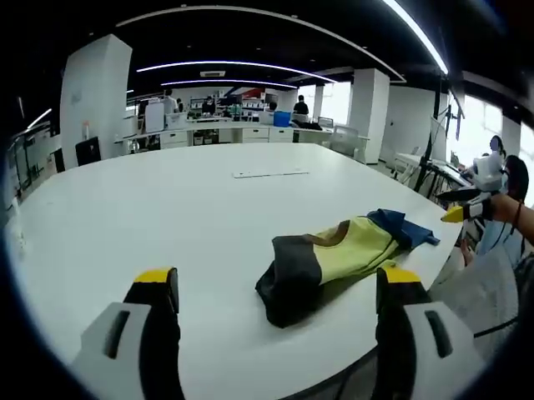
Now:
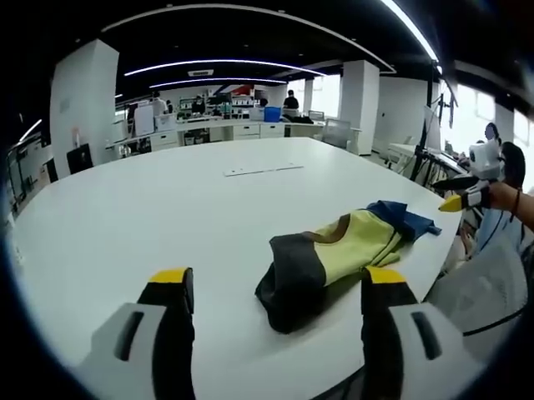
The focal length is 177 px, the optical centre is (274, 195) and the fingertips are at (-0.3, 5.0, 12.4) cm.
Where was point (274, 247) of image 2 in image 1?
[275, 246]
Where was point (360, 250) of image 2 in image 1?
[356, 254]
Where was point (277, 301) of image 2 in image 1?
[275, 295]
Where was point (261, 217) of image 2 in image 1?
[265, 218]
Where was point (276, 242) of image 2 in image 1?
[278, 241]
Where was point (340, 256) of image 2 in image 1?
[338, 259]
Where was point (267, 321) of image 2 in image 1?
[265, 314]
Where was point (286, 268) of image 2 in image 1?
[285, 267]
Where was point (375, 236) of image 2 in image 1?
[372, 242]
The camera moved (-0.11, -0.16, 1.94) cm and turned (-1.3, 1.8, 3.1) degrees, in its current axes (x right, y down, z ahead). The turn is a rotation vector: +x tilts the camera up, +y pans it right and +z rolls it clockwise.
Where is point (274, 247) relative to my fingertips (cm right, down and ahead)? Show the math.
Same point in image 1: (275, 246)
Lens distortion: small
Without the rotation = (275, 246) rotated by (1.3, -1.8, -3.1) degrees = (272, 242)
Disparity in y = 242 - 247 = -5 px, too small to triangulate
Estimated depth ~ 19.4 cm
Right of the camera = (x - centre x) * depth / focal length = (274 - 274) * 19.4 / 177 = 0.0 cm
Down from the camera = (y - centre y) * depth / focal length = (247 - 195) * 19.4 / 177 = 5.7 cm
Offset = (right, down, depth) - fingertips = (0.0, 5.7, 19.4) - (-0.3, 5.0, 12.4) = (0.3, 0.7, 7.0) cm
Between the fingers? no
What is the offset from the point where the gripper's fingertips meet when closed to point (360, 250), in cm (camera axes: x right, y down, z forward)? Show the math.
Same point in image 1: (356, 254)
Lens distortion: too large to triangulate
Estimated depth ~ 25.3 cm
Right of the camera ~ 13.8 cm
Down from the camera ~ 8.9 cm
Offset = (right, down, depth) - fingertips = (13.8, 8.9, 25.3) - (-0.3, 5.0, 12.4) = (14.1, 3.9, 12.9) cm
Between the fingers? no
